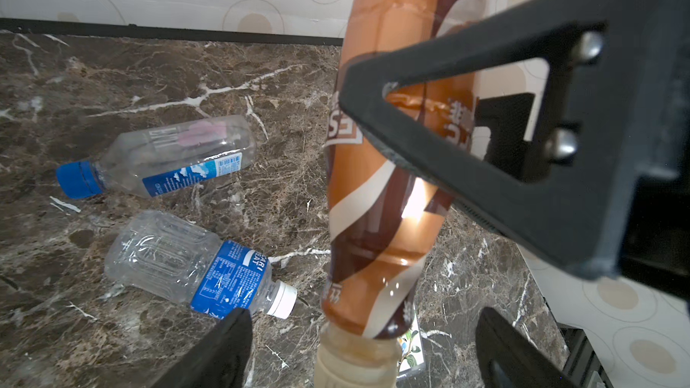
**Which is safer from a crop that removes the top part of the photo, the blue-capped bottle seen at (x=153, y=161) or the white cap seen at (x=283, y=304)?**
the white cap

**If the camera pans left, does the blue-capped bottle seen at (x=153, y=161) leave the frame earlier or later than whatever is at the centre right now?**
later

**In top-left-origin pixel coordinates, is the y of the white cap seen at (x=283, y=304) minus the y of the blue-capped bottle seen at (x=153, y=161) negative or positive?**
positive

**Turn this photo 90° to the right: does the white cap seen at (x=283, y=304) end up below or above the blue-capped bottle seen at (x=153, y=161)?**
below

